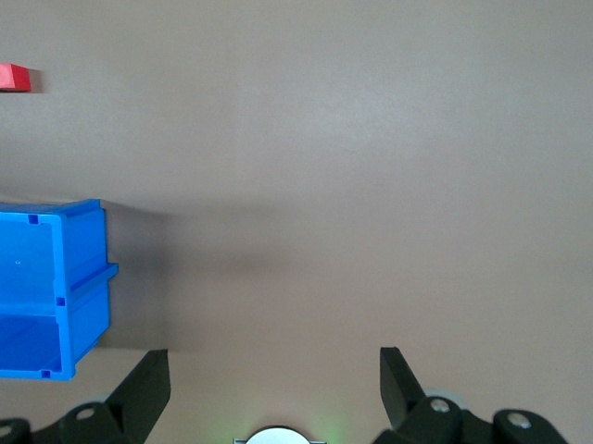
fingertip-to-blue bin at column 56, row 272 lateral offset - Left by 31.3cm.
forward reach from the jaw tips to the blue bin - 31.7cm.
